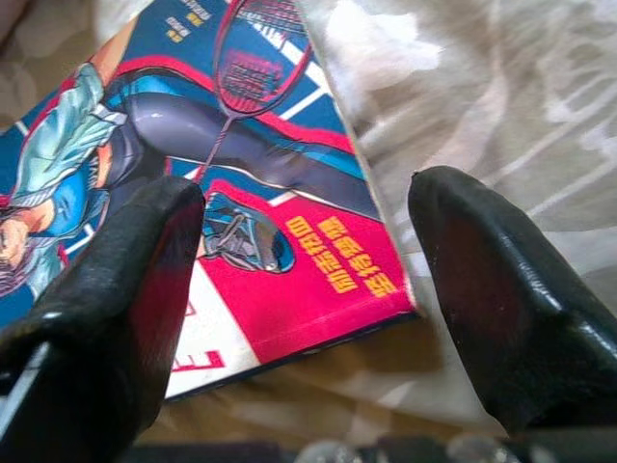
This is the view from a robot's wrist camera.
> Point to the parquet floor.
I can't see the parquet floor here.
> please estimate depth for the book at (260, 183)
Measure in inches. A rough figure will do.
From the viewpoint of this photo, the book at (260, 183) is 5 inches away.
